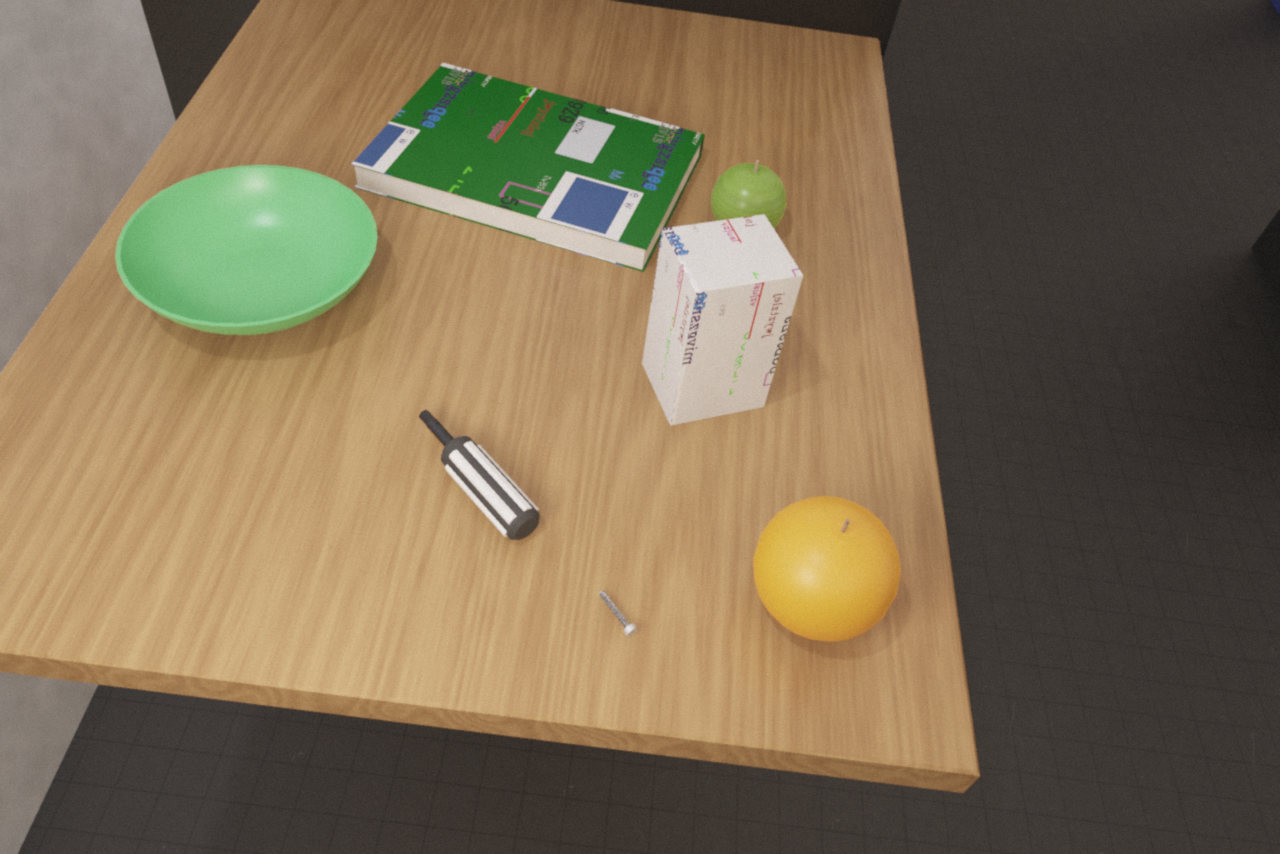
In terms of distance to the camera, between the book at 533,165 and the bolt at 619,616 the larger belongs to the book.
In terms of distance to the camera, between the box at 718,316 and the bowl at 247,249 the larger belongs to the bowl.
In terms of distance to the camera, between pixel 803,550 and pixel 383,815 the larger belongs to pixel 383,815.
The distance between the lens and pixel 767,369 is 66.2 centimetres.
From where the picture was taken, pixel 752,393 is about 67.8 centimetres away.
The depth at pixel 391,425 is 65.1 centimetres.
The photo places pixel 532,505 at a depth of 59.9 centimetres.
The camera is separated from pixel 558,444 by 65.5 centimetres.
